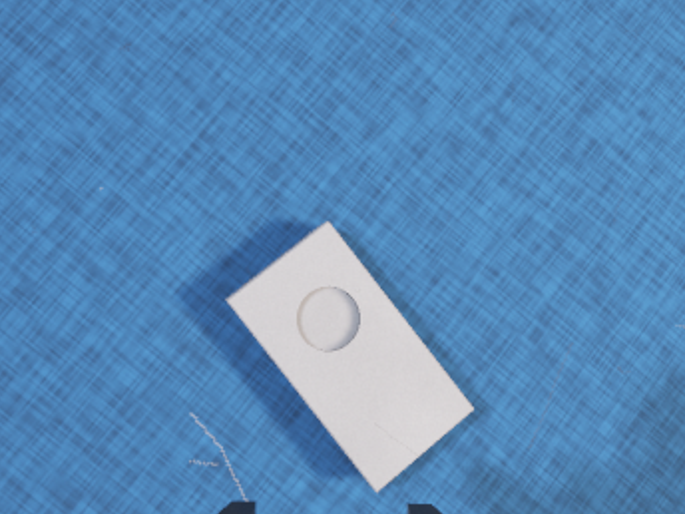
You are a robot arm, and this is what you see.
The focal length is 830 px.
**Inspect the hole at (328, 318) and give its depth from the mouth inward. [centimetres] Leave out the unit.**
0.4

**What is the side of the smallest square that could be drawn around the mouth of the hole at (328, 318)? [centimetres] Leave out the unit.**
1.8

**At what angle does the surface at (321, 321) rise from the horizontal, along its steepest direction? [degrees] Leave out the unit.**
0

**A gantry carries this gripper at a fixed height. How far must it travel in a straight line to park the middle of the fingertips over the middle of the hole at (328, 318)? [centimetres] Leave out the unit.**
2.8

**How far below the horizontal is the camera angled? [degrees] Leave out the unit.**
81

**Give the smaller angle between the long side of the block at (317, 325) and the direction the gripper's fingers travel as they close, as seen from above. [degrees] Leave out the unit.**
51

